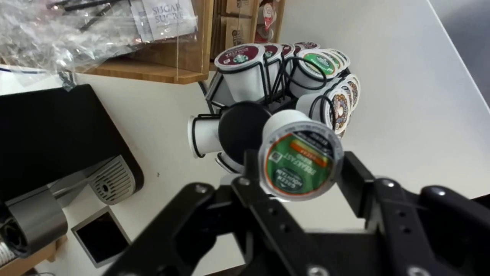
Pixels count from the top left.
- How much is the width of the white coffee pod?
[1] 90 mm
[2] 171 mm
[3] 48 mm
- 3
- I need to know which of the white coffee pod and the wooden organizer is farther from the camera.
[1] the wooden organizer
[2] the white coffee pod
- 1
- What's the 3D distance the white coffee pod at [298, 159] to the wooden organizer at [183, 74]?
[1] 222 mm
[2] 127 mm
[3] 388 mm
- 1
